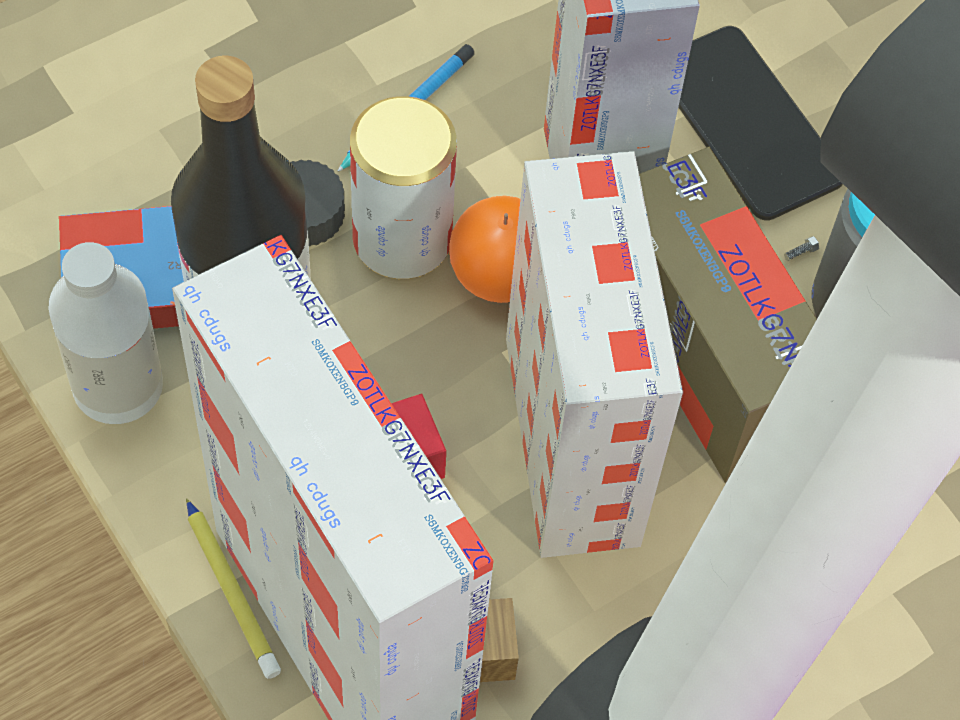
From the camera, how far is the box at (721, 302), in feet?
Its depth is about 4.2 feet.
How far off is the pen at (233, 592) from whoever took this picture, in feet?
4.2 feet.
hey which is further back, pixel (723, 21) or the bottle at (105, 336)
Pixel (723, 21), it's more distant.
Does pixel (254, 57) fall at a range of less than 2 feet from the camera? Yes or no?
no
What's the camera's distance to pixel (945, 566), in feet?
The depth is 4.3 feet.
what depth is pixel (12, 385) at
(in feet)
Pixel (12, 385) sits about 6.6 feet away.
What distance is pixel (933, 567) from the camera at, in feet?
Maybe 4.3 feet.
